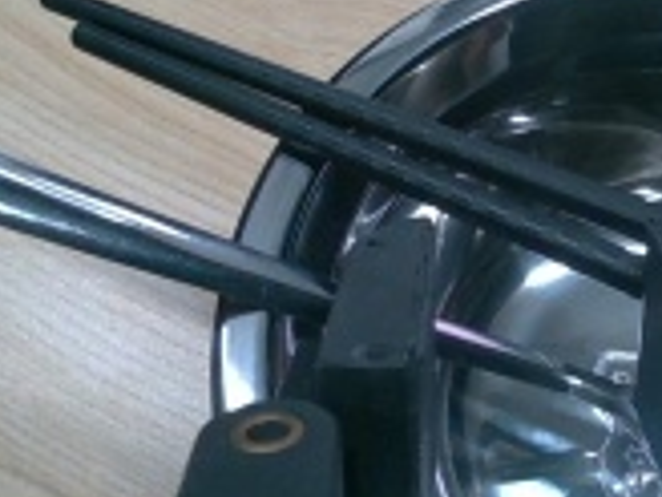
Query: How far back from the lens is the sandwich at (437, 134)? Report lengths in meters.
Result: no sandwich in view
Query: Depth to the chopsticks at (417, 151), please. Report lengths in meters.
Result: roughly 0.104 m
Query: Which one is closer to the lens, the surface at (123, 111) or the surface at (236, 450), in this image?
Result: the surface at (236, 450)
Query: What distance separates the surface at (155, 94) from the camera? Report lengths in meters.
Result: roughly 0.204 m
